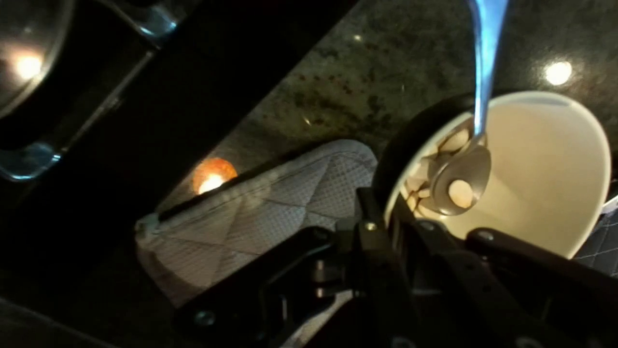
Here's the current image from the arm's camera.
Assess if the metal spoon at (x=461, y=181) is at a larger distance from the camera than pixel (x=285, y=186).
no
